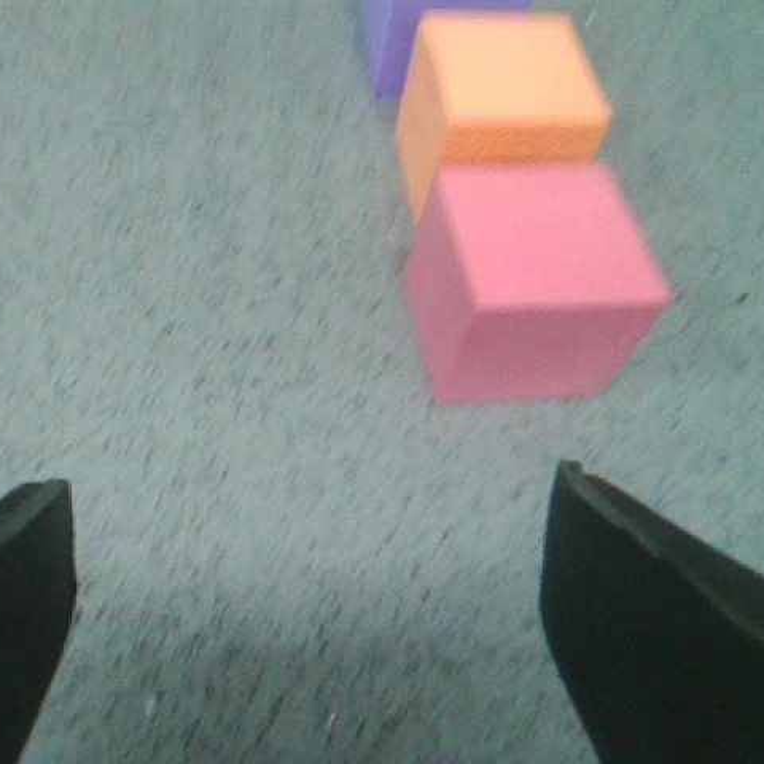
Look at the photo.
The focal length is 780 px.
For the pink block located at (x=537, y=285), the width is 8.8 centimetres.
